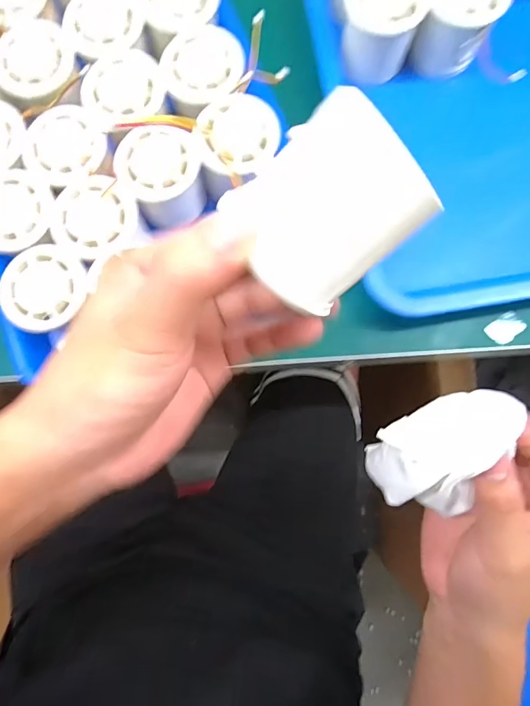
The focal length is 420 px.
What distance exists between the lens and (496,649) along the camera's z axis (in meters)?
0.247

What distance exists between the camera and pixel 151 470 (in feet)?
0.614

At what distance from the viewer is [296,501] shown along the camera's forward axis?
0.463 meters

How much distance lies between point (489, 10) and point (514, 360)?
0.807m

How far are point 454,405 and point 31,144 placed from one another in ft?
1.079

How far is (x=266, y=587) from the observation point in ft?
1.390

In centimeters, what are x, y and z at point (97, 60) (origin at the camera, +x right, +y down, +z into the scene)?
(-12.2, -21.2, 30.4)

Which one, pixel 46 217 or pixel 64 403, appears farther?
pixel 46 217

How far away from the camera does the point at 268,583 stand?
1.395 feet

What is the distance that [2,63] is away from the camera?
11.99 inches

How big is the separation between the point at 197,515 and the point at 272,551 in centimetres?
9.4

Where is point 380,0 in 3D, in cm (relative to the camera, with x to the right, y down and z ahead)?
(8.3, -25.6, 30.9)

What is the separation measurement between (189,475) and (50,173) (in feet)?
2.586

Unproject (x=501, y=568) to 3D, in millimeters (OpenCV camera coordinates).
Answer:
(121, 111, 219)

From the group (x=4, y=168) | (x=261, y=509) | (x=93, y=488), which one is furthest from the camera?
(x=261, y=509)

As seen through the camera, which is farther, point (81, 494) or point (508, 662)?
point (508, 662)

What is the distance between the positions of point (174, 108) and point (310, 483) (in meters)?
0.384

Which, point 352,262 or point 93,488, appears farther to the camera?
point 93,488

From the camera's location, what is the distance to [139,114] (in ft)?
0.990

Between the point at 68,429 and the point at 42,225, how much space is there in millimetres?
193

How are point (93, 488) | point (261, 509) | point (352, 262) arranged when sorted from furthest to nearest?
point (261, 509), point (93, 488), point (352, 262)

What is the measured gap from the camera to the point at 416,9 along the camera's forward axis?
30.6cm

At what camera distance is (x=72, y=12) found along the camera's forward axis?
30.9 cm
